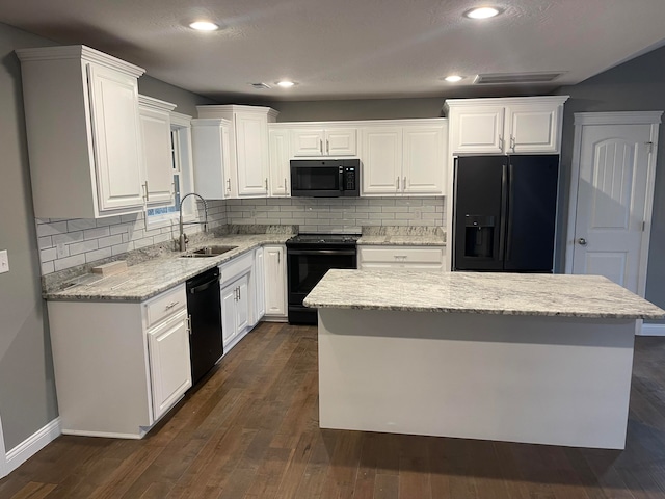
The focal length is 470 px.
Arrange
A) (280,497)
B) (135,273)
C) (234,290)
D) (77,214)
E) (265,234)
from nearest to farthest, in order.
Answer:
(280,497), (77,214), (135,273), (234,290), (265,234)

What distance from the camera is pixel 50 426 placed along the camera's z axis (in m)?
2.79

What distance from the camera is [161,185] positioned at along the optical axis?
368 cm

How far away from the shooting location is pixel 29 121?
2.62 m

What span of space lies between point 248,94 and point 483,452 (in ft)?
12.5

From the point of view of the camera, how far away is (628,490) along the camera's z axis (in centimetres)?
230

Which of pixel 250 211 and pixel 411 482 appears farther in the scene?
pixel 250 211

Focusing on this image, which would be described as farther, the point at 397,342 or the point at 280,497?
the point at 397,342

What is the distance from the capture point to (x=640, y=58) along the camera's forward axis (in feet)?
14.3

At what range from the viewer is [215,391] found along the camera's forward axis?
11.3 ft

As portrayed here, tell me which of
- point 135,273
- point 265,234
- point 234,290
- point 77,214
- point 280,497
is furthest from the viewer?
point 265,234

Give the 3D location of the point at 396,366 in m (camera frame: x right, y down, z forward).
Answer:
(0.37, 0.68, 2.78)

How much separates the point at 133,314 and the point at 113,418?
0.67 m

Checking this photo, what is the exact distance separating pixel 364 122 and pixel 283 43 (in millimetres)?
2052

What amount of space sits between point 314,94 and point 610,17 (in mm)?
2831

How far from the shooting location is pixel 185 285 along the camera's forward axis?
3.21 m

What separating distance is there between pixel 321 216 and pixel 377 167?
0.88m

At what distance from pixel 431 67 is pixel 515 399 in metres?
2.44

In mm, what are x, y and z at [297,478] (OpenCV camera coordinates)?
(-178, 1172, 2424)

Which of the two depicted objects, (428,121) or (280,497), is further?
(428,121)

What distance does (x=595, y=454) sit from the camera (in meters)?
2.61

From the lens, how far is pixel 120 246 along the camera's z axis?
3.49m

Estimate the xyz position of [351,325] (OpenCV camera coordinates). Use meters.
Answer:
(0.11, 0.45, 2.77)
